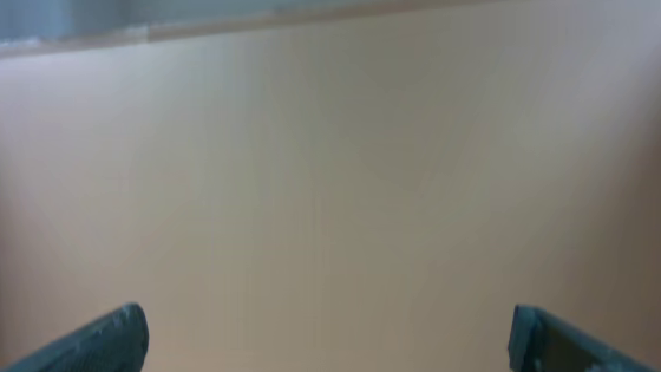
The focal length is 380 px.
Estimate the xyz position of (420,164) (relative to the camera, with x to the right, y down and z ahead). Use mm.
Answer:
(166, -39, 701)

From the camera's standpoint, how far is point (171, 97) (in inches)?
31.69

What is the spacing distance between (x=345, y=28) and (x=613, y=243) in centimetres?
60.4

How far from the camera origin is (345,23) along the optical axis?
716 mm

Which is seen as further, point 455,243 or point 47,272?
point 47,272

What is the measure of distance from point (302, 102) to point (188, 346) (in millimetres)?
577

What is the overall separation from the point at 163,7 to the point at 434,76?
2.733 ft

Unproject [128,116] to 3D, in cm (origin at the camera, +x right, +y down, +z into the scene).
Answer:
(-43.9, -15.1, 83.2)

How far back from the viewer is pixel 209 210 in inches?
31.56

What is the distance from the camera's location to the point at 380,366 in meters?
0.738

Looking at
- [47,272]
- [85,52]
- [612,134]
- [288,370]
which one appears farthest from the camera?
[47,272]

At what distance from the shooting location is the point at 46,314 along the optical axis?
0.914m

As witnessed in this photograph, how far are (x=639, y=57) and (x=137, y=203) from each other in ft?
3.241

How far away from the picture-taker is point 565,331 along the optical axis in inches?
3.01

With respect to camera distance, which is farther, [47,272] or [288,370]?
[47,272]

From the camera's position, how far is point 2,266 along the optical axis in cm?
93.5

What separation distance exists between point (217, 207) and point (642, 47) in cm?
81.3

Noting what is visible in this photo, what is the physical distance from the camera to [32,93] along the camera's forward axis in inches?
34.77

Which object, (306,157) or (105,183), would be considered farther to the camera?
(105,183)

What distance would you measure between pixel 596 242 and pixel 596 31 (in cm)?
35.5

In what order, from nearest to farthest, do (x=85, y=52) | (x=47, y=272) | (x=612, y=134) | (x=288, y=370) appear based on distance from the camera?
(x=612, y=134) < (x=288, y=370) < (x=85, y=52) < (x=47, y=272)

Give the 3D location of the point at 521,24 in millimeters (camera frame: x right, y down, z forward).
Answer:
(329, -279, 649)

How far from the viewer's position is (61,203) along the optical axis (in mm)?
886
